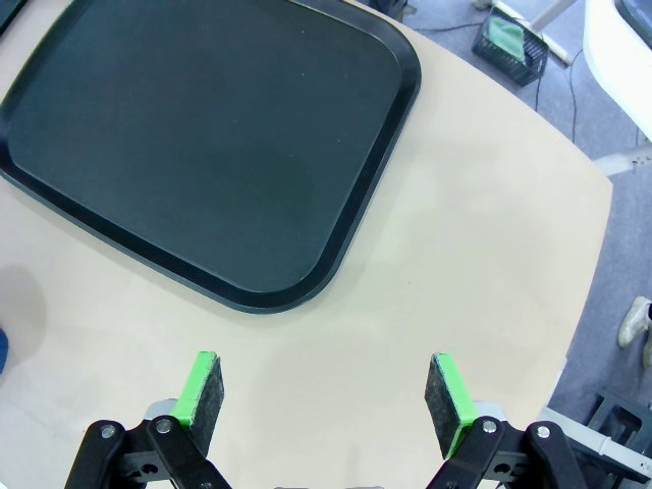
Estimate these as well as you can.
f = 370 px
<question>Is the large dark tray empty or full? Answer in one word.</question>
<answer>Empty</answer>
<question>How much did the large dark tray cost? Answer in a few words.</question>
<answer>Can't tell from the photo</answer>
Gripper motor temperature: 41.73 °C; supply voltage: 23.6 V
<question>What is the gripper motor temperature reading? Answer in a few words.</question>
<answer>41.73 °C</answer>
<question>The pale table seen at [458, 255] — depth? A rough figure will do. Spell it out.</question>
<answer>Two hundred eighty-nine millimetres.</answer>
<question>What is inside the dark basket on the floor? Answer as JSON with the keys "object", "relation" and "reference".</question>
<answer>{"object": "green cloth", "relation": "in", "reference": "dark basket"}</answer>
